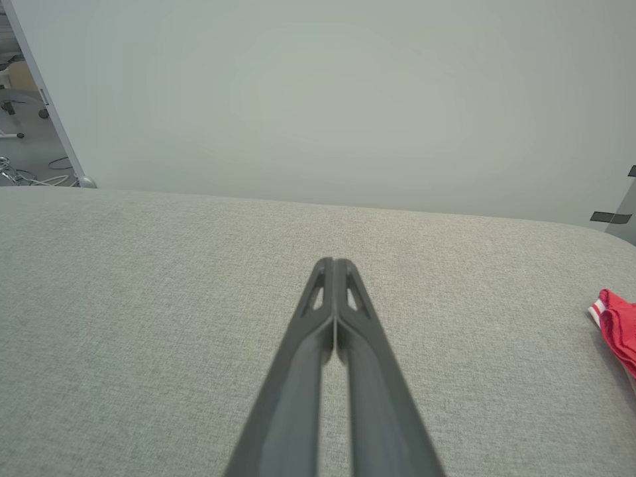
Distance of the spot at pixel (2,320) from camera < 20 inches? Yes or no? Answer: yes
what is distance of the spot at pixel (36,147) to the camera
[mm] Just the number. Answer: 1782
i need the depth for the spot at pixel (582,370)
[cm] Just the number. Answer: 23.7
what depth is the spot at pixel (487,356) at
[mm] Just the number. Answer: 249
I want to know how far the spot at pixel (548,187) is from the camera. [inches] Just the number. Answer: 22.6
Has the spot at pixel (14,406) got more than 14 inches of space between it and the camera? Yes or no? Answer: no
